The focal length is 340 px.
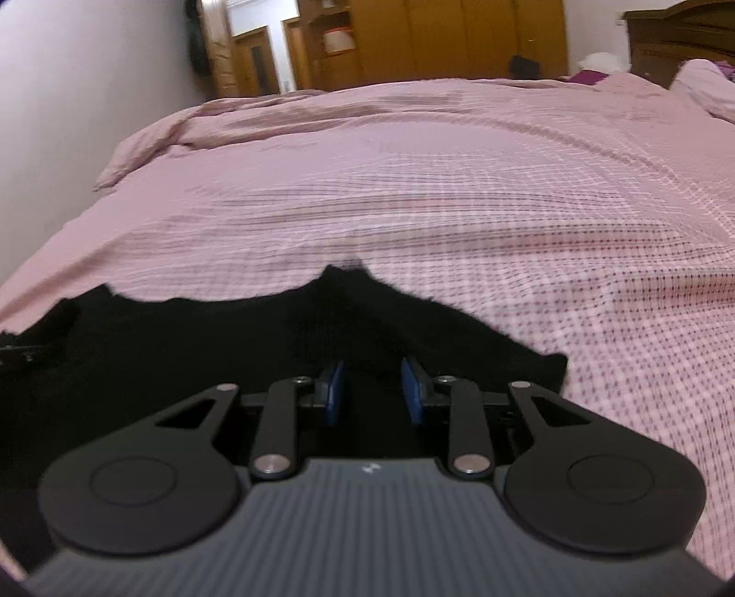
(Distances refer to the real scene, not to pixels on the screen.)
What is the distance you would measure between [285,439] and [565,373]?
0.465 ft

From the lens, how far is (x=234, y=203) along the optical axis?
371 millimetres

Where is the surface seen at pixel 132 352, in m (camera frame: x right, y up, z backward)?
(-0.181, -0.050, -0.205)

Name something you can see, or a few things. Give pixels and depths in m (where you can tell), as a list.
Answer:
- bedspread [459, 183]: 0.334 m
- doorway [257, 64]: 2.679 m
- wall [69, 115]

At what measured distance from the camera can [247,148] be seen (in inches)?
26.96

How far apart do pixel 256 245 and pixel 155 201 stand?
341 millimetres

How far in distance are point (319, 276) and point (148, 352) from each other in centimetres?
14.2

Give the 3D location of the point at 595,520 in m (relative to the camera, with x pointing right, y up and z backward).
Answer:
(0.035, -0.037, -0.036)

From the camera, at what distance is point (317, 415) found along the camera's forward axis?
0.300ft

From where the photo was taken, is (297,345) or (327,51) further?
(327,51)

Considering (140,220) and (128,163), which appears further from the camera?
(128,163)

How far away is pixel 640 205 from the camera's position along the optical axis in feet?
0.851

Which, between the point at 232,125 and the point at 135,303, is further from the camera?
the point at 232,125

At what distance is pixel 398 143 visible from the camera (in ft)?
1.635

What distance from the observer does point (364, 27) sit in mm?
2023

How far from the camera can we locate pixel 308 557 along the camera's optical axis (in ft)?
0.116

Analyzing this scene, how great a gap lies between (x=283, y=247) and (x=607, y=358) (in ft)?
0.850

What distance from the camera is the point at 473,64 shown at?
2.105 metres
